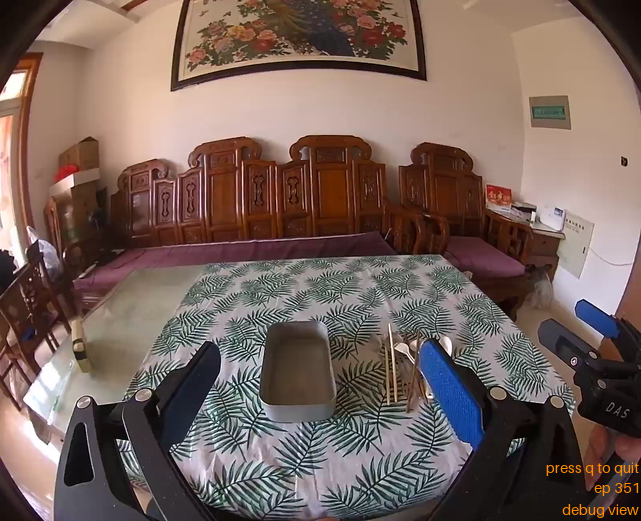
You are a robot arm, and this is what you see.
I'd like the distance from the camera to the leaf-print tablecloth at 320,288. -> Roughly 73cm from the viewpoint.
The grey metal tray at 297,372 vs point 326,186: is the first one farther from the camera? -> No
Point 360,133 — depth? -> It's about 140cm away.
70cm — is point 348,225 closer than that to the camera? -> No
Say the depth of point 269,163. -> About 142cm.
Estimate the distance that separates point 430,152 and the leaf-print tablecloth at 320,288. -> About 134cm, straight-line.
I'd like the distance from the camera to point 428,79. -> Its depth is about 121cm.
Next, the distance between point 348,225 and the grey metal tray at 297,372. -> About 121cm apart.
